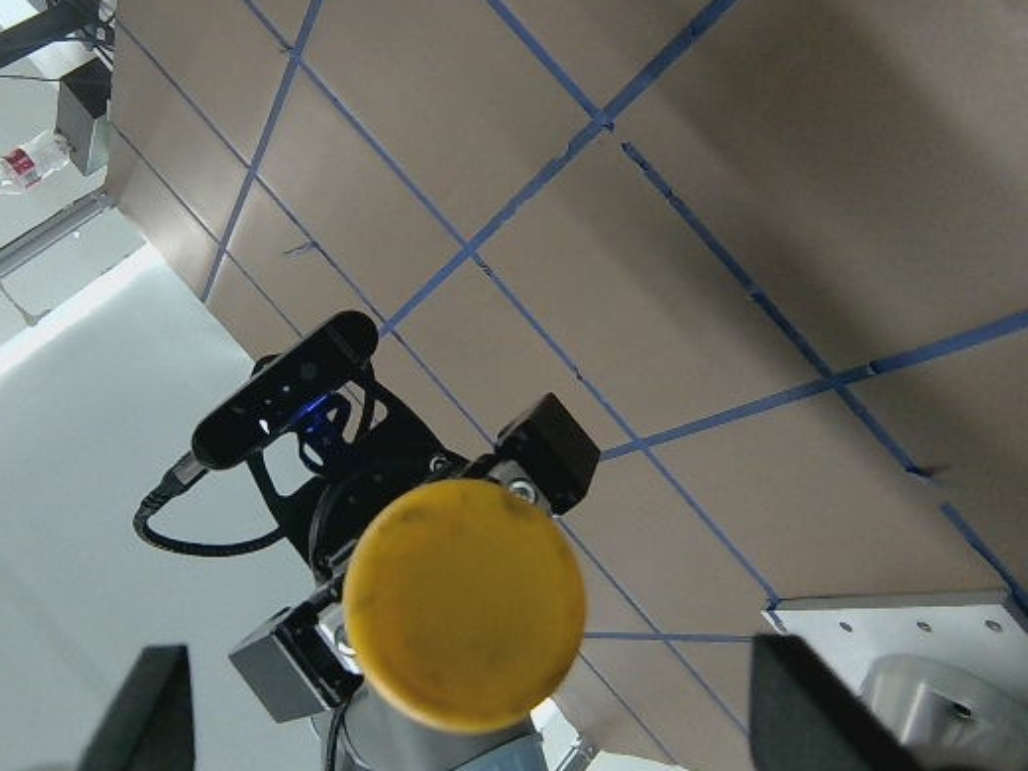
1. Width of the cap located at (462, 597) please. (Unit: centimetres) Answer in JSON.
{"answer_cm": 5.0}
